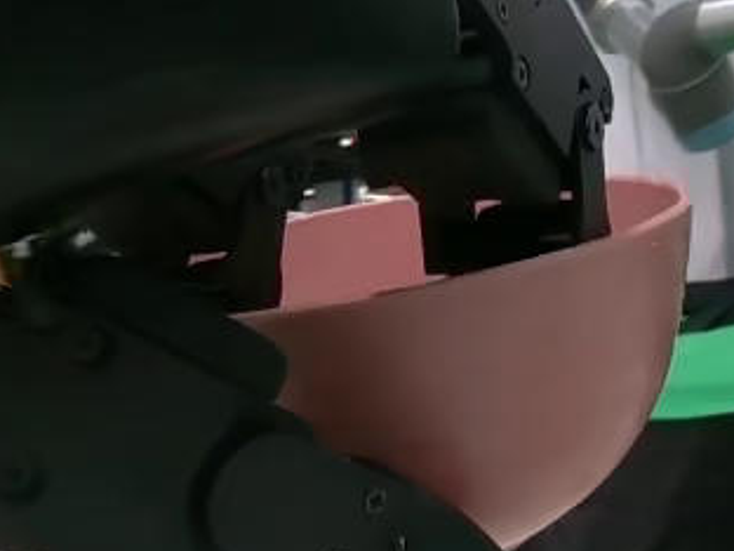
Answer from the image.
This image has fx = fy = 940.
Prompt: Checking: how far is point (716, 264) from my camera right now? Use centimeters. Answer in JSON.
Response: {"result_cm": 168.5}

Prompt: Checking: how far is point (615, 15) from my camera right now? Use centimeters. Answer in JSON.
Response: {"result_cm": 148.5}

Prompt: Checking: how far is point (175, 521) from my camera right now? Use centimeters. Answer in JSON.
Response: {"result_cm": 9.1}

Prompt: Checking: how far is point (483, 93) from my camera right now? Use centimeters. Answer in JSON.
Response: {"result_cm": 11.6}

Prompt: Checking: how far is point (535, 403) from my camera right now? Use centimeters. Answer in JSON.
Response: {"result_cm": 12.6}

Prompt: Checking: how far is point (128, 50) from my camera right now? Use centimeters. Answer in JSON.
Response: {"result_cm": 6.5}

